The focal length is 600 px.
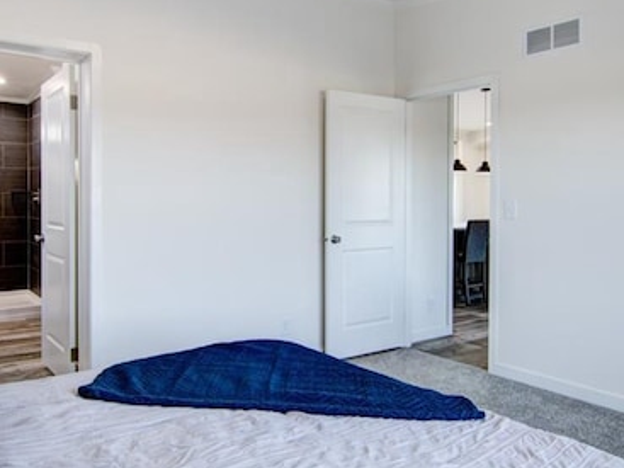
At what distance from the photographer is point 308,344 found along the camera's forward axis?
13.6 ft

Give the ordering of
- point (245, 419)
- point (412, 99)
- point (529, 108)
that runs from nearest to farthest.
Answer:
point (245, 419) < point (529, 108) < point (412, 99)

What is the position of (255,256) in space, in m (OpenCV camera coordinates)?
(-0.37, 0.14, 3.83)

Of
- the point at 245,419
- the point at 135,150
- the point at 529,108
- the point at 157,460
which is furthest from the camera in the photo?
the point at 529,108

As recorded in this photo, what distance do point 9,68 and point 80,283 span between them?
3.02m

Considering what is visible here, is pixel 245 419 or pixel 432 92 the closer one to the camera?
pixel 245 419

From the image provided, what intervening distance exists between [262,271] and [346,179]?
911mm

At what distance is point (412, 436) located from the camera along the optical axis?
1.62m

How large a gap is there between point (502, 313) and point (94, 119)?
2.84m

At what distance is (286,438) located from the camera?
1576 mm

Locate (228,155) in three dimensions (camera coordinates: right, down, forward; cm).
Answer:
(-52, -49, 366)

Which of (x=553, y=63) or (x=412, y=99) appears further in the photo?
(x=412, y=99)

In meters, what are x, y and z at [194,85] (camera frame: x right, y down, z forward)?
(-0.70, -0.88, 3.48)

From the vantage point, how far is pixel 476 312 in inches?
243

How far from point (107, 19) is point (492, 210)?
267 centimetres

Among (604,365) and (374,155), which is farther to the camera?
(374,155)

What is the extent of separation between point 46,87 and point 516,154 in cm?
314

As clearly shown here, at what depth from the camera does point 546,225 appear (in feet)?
12.5

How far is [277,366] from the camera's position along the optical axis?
213 cm

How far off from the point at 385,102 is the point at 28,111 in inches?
177

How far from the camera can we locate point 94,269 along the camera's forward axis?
3145 mm

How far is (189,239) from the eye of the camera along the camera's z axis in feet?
11.5

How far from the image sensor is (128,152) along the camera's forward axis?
3.24m
